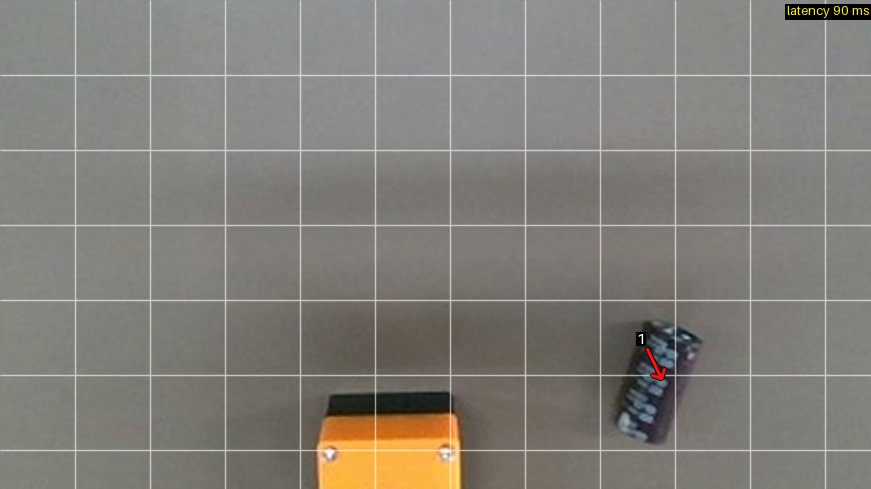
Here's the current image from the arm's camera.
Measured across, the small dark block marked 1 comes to 3.3 cm.
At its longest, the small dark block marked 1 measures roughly 6.5 cm.
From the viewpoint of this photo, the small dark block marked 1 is 50.5 cm away.
